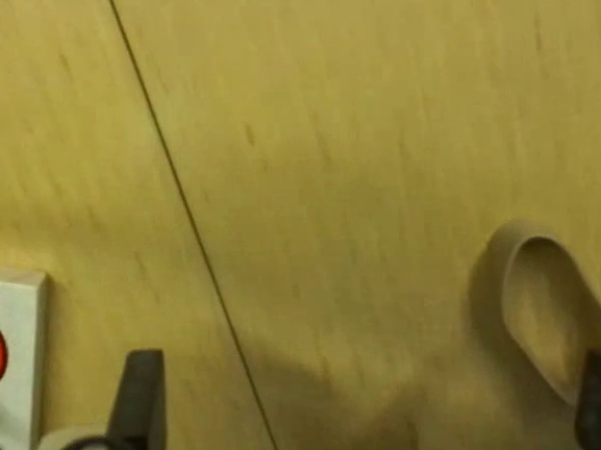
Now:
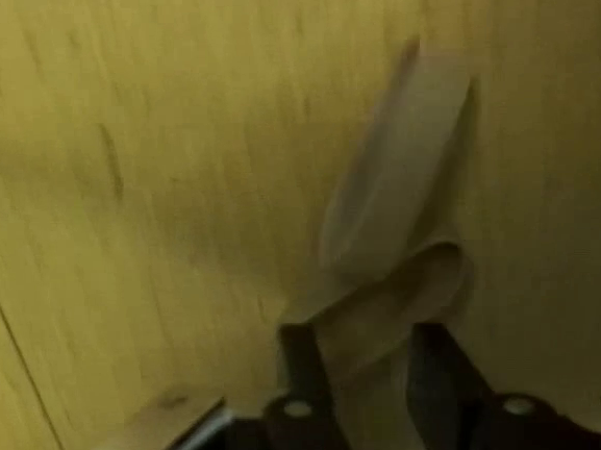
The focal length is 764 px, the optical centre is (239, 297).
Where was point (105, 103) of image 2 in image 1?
[411, 403]
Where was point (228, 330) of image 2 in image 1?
out of view
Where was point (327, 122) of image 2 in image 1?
hidden
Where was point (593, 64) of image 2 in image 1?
out of view
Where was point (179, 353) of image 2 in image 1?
out of view
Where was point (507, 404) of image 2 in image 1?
on the gripper
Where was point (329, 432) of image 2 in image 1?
on the gripper
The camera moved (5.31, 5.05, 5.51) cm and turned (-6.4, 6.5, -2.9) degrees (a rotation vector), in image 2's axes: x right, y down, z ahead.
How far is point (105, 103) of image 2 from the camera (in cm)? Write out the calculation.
In image 1: (411, 403)
Lens distortion: small
Without the rotation = (411, 403) rotated by (6.4, -6.5, 2.9) degrees = (317, 322)
Parallax in y = 322 − 103 = 219 px
Pixels from centre = 322 − 297 = 25 px
Depth = (focal length × move down − pixels from centre × move ahead) ÷ parallax = (764 × 5.05 − 25 × 5.51) ÷ 219 = (3858.2 − 137.75) ÷ 219 = 3720.45 ÷ 219 = 17.0 cm
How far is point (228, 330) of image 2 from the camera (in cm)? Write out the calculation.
In image 1: out of view, so can't triangulate
Depth ≈ 20.0 cm
